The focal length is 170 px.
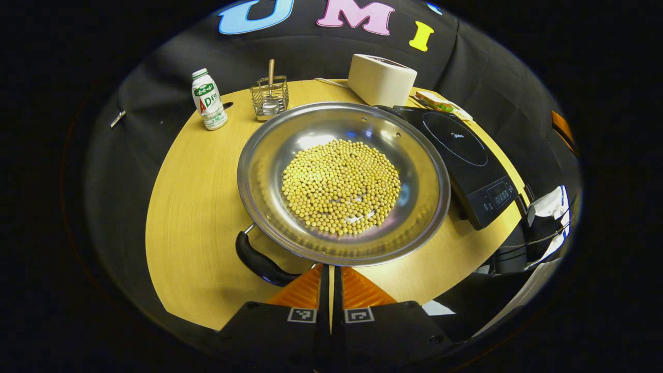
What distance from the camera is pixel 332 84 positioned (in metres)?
0.503

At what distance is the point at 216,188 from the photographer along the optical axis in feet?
0.773

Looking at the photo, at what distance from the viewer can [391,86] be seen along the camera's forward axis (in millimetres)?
326

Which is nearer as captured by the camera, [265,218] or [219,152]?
[265,218]

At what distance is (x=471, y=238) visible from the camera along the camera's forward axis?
0.220m

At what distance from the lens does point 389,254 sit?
13.6 cm

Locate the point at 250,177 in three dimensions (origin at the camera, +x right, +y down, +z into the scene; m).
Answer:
(-0.093, -0.015, 0.167)

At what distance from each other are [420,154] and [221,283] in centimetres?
35.7

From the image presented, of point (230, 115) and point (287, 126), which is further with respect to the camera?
point (230, 115)

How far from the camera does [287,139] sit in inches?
8.98

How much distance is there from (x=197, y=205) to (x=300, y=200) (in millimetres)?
191

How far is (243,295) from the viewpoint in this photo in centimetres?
15.3

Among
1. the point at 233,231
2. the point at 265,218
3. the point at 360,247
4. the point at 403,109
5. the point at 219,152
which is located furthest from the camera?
the point at 403,109

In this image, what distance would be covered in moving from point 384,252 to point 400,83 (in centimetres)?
42.5

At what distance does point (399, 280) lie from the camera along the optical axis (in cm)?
18.5

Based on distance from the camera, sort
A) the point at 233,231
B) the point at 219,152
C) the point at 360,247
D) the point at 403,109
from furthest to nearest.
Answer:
1. the point at 403,109
2. the point at 219,152
3. the point at 233,231
4. the point at 360,247

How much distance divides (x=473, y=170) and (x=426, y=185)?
15.2 cm

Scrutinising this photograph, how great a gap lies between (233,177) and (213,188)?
4.4cm

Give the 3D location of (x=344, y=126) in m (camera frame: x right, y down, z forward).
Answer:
(0.015, -0.119, 0.256)

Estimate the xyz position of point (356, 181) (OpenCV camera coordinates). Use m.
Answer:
(0.029, -0.015, 0.235)

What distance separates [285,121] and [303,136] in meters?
0.042

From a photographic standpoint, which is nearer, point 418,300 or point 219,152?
point 418,300

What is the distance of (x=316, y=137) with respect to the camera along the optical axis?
0.254 meters
